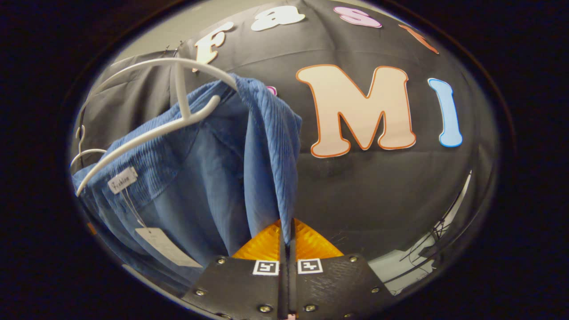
Measured from the camera, the point at [285, 93] is 36.5 centimeters away.
In this image, the depth of the point at [318, 172] is roughly 42.0 centimeters.
The difference in camera distance, the point at [320, 98] minus the point at [252, 245], is 25.0 centimeters.
The point at [257, 199] lies at roughly 11.8 centimeters from the camera.
Relative to the camera, the point at [298, 217] sits at a depth of 49.3 centimeters.
The point at [280, 245] is at a depth of 8.9 centimeters.
The Euclidean distance from the point at [320, 98] to the point at [285, 93] measures 10.4 centimeters.
